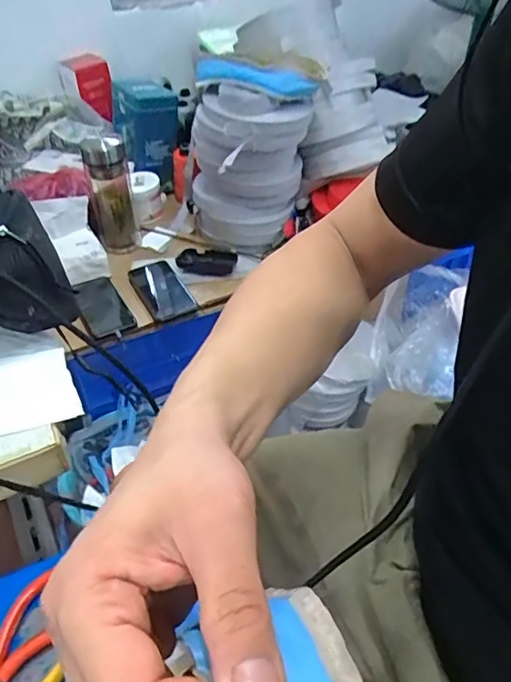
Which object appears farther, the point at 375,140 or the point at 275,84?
the point at 375,140

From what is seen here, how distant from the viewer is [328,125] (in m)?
1.030

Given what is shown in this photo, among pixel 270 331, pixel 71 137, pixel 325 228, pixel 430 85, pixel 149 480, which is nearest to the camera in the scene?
pixel 149 480

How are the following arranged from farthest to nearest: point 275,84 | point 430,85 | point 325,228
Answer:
1. point 430,85
2. point 275,84
3. point 325,228

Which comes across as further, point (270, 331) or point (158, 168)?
point (158, 168)

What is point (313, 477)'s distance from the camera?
53.8 cm

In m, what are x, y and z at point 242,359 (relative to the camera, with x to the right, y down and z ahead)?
(-0.007, 0.010, 0.299)

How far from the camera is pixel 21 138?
4.302ft

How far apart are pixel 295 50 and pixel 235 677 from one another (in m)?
1.039

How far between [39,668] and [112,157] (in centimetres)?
81.3

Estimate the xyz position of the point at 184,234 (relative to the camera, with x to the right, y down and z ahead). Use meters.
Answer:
(-0.147, -0.220, 1.102)

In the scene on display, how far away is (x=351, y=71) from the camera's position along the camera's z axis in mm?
1062

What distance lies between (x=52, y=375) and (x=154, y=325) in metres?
0.392

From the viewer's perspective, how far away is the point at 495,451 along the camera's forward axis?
303 mm

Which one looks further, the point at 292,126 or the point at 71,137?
the point at 71,137

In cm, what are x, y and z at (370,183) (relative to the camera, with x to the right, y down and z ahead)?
(8.6, -11.7, 39.9)

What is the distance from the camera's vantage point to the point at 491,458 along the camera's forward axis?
30.6 centimetres

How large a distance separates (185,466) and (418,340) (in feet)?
3.064

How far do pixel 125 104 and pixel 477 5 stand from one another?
83.7cm

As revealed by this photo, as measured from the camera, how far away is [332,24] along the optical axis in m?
1.029

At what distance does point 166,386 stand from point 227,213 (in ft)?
1.164

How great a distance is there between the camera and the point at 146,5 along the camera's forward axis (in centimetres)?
165.6

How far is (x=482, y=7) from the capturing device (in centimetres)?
122.9
